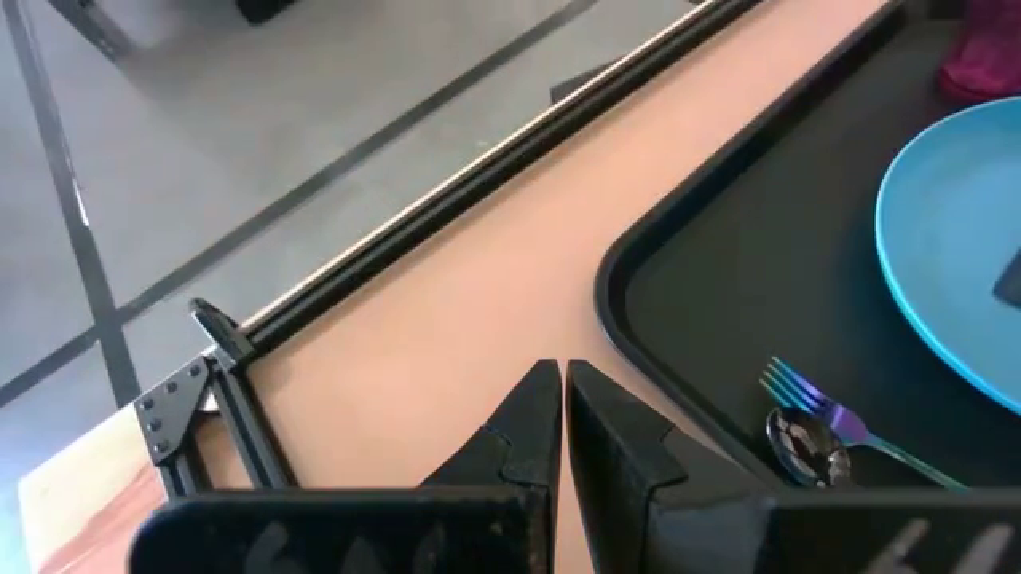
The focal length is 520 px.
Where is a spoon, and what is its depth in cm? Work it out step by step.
Pixel: (809, 452)
Opposite edges: (788, 472), (830, 430)
Size in the image = √((830 − 788)² + (472 − 430)²) = 59 px
Real size ≈ 3.5 cm
Distance = focal length × real size / size in the image = 520 × 3.5 / 59 = 30.8 cm
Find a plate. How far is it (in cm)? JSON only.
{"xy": [948, 206], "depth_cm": 35.5}
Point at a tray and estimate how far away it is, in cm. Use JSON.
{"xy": [739, 281], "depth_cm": 35.4}
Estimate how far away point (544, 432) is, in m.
0.072
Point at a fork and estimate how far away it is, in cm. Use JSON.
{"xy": [785, 383], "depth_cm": 31.6}
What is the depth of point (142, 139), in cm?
209.1
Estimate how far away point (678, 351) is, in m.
0.342
